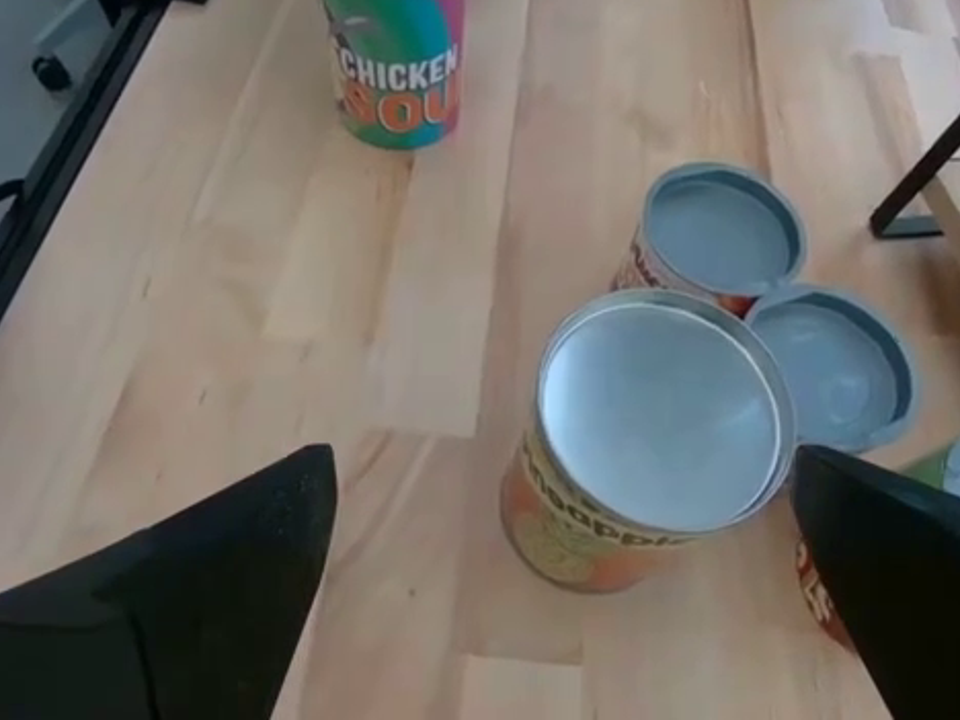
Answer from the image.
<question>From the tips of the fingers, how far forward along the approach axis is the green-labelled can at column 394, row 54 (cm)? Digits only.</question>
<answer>21.5</answer>
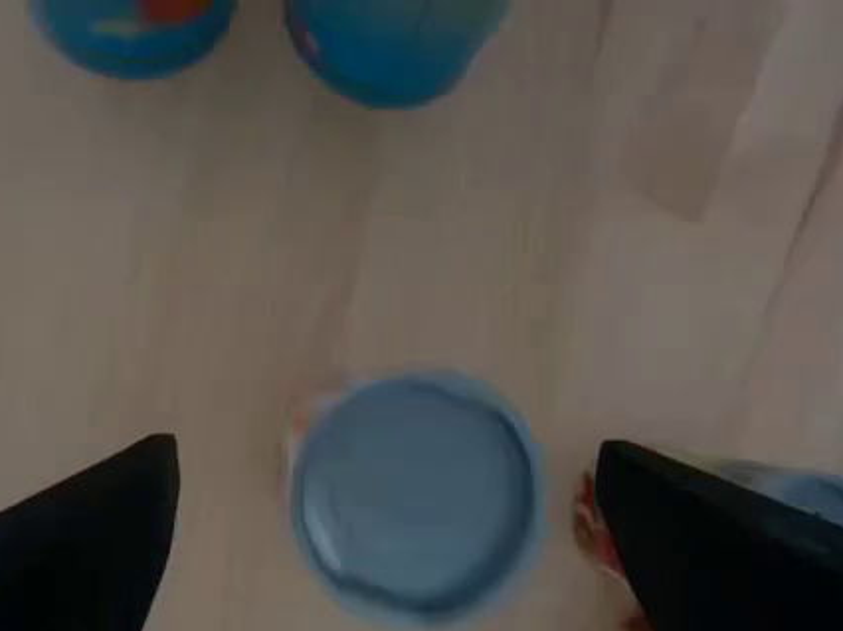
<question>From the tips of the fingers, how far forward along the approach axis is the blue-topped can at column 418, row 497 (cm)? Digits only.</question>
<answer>4.2</answer>
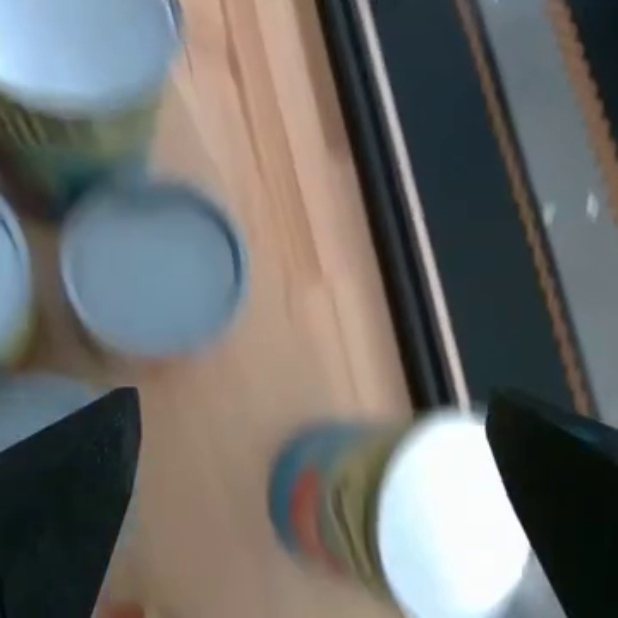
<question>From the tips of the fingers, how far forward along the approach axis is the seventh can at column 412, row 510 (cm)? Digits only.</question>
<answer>5.2</answer>
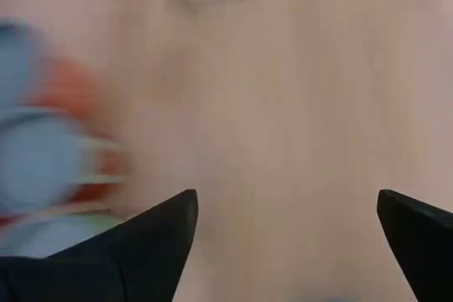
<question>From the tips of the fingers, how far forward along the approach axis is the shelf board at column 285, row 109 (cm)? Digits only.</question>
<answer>9.0</answer>
